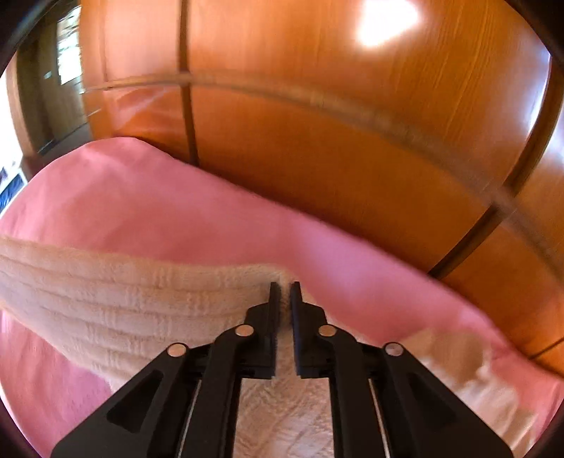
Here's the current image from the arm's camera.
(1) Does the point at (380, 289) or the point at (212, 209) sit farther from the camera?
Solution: The point at (212, 209) is further.
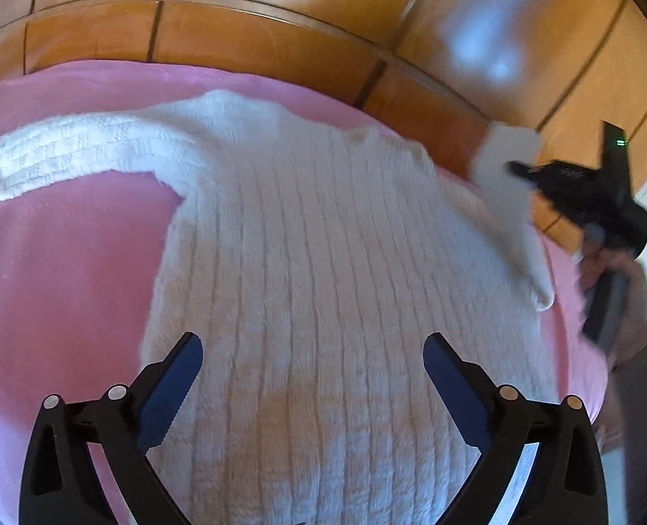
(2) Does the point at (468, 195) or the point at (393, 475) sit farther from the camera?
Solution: The point at (468, 195) is further.
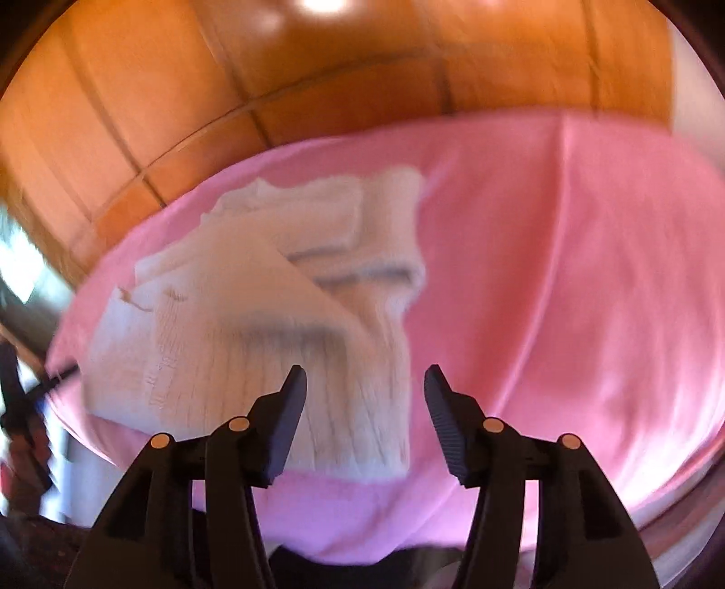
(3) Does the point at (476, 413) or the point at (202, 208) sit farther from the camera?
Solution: The point at (202, 208) is further.
